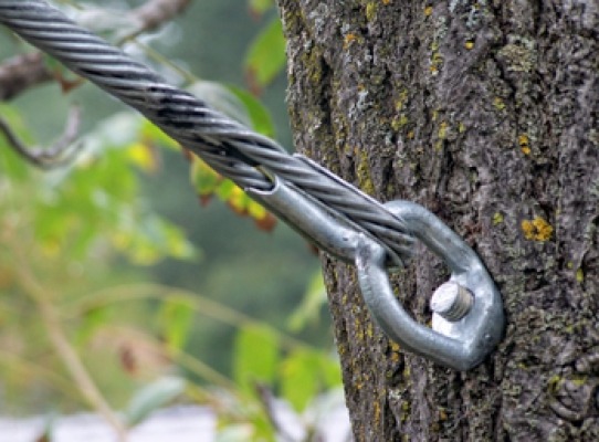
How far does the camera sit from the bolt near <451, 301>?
About 71 cm

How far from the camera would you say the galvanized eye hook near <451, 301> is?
About 71 cm

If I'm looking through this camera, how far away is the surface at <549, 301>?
About 71 cm

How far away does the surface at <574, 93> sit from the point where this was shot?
About 72 cm

